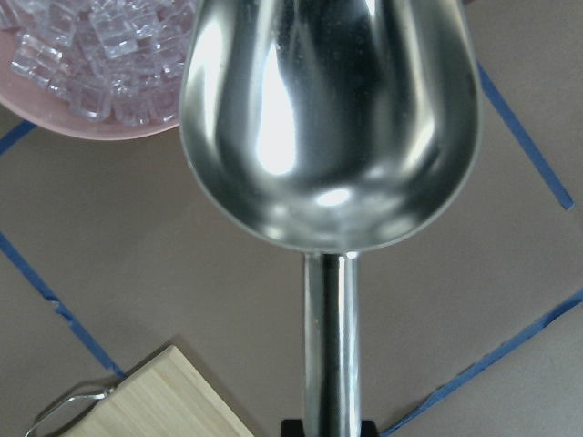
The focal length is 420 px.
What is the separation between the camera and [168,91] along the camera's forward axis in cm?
28.9

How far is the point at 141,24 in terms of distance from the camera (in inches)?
11.22

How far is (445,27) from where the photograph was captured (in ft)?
0.470

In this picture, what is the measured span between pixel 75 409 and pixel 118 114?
0.861 ft

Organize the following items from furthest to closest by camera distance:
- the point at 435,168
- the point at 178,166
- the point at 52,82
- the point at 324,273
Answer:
the point at 178,166
the point at 52,82
the point at 435,168
the point at 324,273

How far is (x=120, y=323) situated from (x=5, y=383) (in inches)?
4.66

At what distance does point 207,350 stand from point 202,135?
270 millimetres

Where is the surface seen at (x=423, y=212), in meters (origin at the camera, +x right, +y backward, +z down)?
(0.043, -0.139, -0.001)

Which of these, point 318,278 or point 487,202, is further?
point 487,202

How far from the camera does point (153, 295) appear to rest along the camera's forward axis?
1.182ft

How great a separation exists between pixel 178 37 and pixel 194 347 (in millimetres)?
249

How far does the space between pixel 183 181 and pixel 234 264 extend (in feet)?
0.267

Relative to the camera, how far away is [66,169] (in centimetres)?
34.6

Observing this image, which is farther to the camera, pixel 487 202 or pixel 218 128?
pixel 487 202

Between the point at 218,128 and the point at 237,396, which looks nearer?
the point at 218,128

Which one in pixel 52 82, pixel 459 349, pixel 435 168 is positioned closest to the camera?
pixel 435 168

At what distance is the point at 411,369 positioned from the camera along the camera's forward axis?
0.372m

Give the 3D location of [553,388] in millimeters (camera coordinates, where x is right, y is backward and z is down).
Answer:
(234, -376, 154)

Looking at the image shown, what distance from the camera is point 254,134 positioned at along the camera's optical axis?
138 millimetres

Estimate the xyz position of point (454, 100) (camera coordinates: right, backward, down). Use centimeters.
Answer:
(5.5, -14.3, -3.9)

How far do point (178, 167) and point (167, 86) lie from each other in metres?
0.075

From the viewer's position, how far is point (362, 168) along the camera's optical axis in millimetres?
134

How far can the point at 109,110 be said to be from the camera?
281 mm
